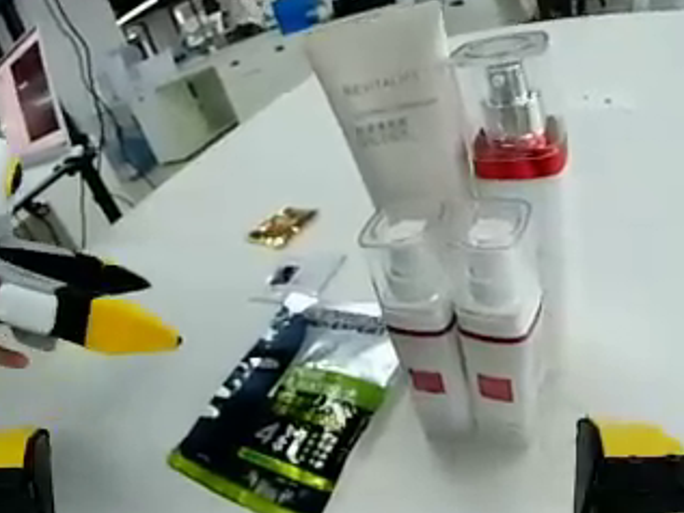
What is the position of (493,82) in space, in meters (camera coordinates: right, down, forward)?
(0.056, -0.062, 0.152)

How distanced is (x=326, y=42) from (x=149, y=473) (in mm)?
267

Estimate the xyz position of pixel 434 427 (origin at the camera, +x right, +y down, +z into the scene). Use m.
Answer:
(0.046, 0.083, 0.209)

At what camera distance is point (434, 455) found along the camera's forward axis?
0.689ft

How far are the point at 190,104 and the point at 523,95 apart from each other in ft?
12.529

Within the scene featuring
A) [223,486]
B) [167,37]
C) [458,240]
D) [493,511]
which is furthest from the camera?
[167,37]

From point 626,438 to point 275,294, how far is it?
0.316 meters

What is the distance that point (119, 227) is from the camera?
26.26 inches

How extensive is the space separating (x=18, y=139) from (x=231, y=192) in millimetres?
568

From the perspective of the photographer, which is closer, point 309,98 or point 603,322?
point 603,322

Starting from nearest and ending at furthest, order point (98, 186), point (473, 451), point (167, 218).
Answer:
1. point (473, 451)
2. point (167, 218)
3. point (98, 186)

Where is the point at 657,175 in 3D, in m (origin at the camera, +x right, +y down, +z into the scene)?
(0.270, -0.064, 0.319)

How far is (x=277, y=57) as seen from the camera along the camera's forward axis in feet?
8.664

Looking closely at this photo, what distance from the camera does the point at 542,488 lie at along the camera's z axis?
0.571 feet

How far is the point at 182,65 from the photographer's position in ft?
11.335

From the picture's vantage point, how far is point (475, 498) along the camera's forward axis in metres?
0.183

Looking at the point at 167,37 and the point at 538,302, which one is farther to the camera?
the point at 167,37

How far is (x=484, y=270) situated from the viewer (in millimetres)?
143

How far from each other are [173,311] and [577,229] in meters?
0.352

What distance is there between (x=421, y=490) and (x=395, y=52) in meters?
0.194

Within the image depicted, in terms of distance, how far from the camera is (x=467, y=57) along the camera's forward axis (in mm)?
153

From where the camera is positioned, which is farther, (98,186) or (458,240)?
(98,186)

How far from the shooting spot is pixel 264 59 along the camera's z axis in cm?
269.4
